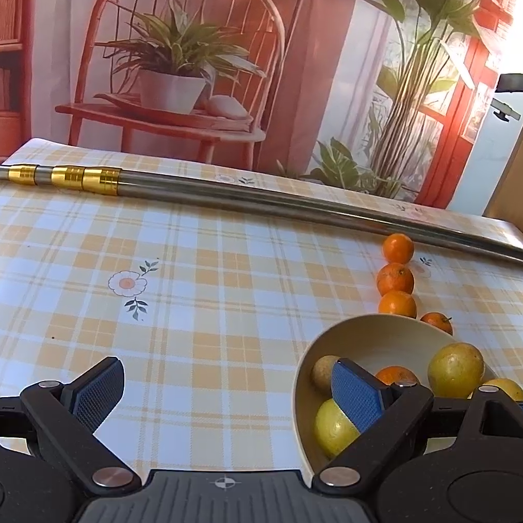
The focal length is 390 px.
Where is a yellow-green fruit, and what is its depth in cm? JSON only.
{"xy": [458, 366], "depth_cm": 24.1}
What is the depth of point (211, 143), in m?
0.812
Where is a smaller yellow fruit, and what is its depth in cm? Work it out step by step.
Location: (320, 373)
Opposite edges: (319, 391), (327, 355)
Size in pixels = sqrt((327 - 319)^2 + (391 - 355)^2) = 37 px
Actual size ≈ 2.4 cm
Depth = focal length * actual size / size in pixels = 390 * 2.4 / 37 = 25.3 cm
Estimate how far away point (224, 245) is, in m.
0.377
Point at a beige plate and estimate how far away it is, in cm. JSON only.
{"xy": [375, 341], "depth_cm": 28.6}
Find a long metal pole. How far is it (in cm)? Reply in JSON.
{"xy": [97, 180], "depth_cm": 39.6}
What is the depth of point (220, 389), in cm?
24.7
